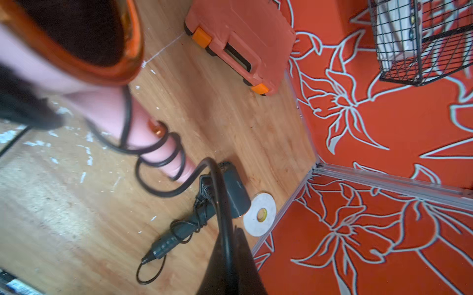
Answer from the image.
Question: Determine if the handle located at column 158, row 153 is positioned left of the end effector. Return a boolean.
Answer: True

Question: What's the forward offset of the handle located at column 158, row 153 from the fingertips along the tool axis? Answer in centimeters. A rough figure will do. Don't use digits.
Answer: Eight centimetres

